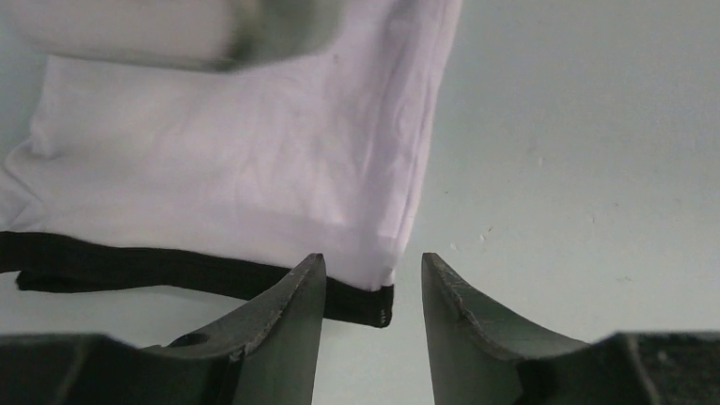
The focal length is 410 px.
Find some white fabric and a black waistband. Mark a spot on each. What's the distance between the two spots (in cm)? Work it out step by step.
White fabric: pixel (255, 164), depth ≈ 19.3 cm
Black waistband: pixel (61, 264), depth ≈ 20.6 cm
Offset in the image plane ≈ 11.5 cm
Depth offset = 20.6 − 19.3 = 1.3 cm
Straight-line distance = √(offset in the image plane² + depth offset²) = √(11.5² + 1.3²) = 11.6 cm
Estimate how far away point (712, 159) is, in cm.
16.9
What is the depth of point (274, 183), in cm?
19.3
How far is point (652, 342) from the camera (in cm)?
3.4
